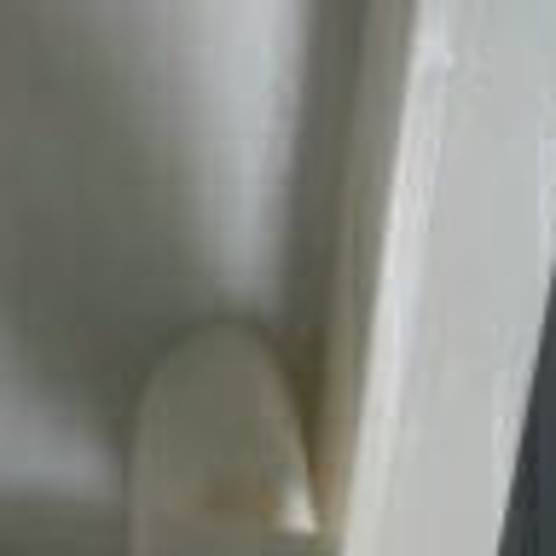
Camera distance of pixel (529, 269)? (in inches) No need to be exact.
About 6 in
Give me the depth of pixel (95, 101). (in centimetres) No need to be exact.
About 16 cm
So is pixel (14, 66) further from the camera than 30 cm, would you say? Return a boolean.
False
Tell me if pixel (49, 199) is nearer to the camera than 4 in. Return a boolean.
False
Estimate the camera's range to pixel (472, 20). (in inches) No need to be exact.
About 6 in
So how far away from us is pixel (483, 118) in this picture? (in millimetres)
About 150 mm
